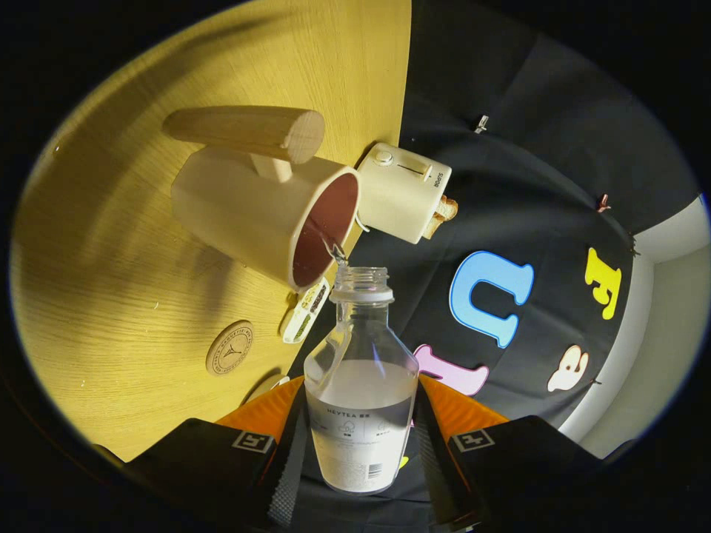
From where the picture was taken, the cup near column 270, row 215 is about 8.7 cm away.
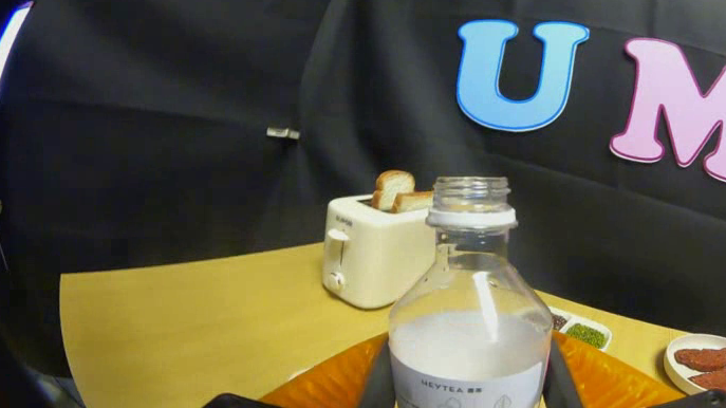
From where the picture was taken, the cream toaster near column 366, row 254 is about 48.0 cm away.
